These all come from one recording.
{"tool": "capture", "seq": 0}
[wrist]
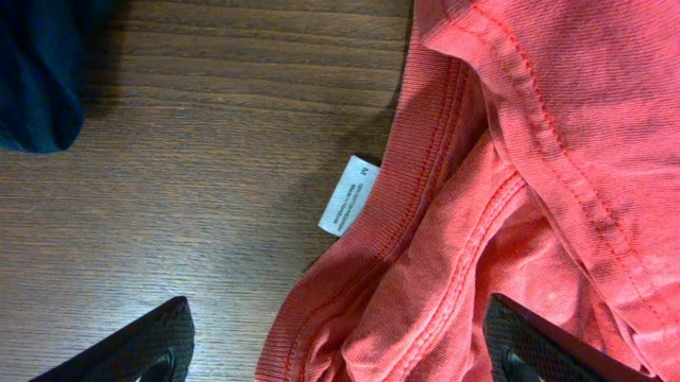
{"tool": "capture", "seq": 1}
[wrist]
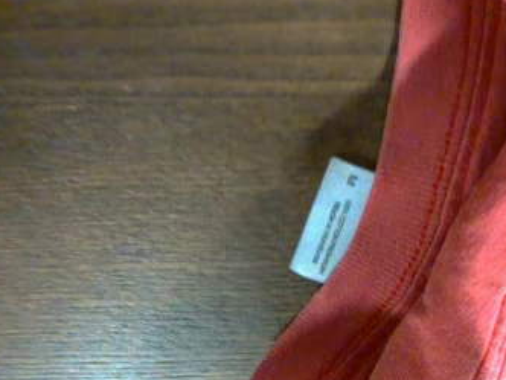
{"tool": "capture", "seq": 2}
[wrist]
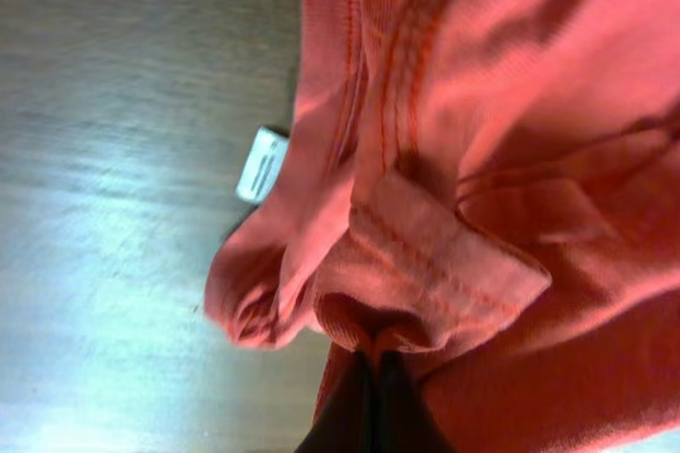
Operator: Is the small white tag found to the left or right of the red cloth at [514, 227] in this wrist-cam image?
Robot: left
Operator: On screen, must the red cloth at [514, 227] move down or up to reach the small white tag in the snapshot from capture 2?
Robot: up
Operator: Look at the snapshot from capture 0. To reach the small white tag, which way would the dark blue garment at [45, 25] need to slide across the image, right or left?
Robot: right
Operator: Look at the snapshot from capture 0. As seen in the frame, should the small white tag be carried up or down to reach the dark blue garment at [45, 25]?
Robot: up
